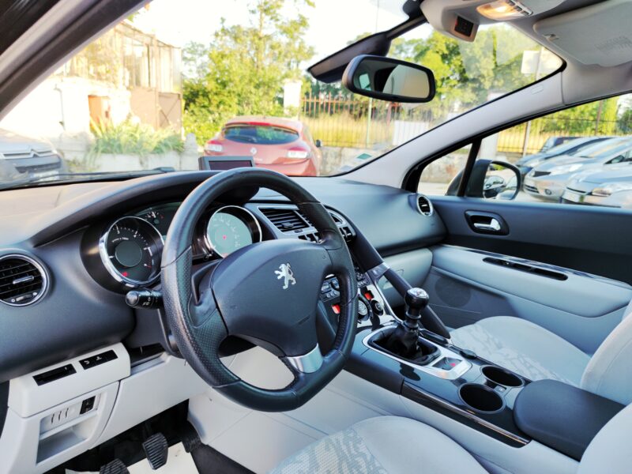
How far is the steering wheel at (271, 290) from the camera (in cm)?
69.8
